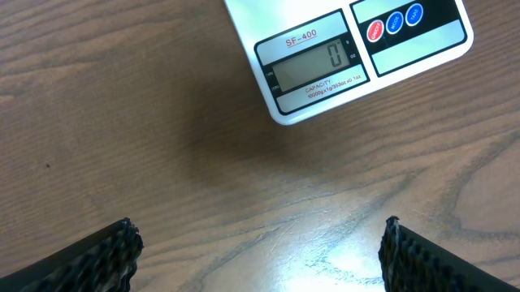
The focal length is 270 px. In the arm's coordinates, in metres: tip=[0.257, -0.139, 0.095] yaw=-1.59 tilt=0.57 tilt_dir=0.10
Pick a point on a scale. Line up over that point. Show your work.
Scale: pixel (333, 49)
Going straight down, the gripper lands at: (270, 205)
Gap right in the image ≈ 0.044 m
Gap up in the image ≈ 0.112 m
Image right, in the arm's axes = (cos(yaw), sin(yaw)) = (cos(-1.59), sin(-1.59)) = (-0.019, -1.000)
Image up, in the arm's axes = (-sin(yaw), cos(yaw)) = (1.000, -0.019)
Move = gap right × image right + gap up × image up = 0.044 × (-0.019, -1.000) + 0.112 × (1.000, -0.019) = (0.111, -0.046) m
Goal = tip + move = (0.257, -0.139) + (0.111, -0.046) = (0.368, -0.185) m
Distance to move = √(0.111² + (-0.046)²) = 0.120 m
Lined up already (within 0.02 m)? 0.120 ≥ 0.02, so no
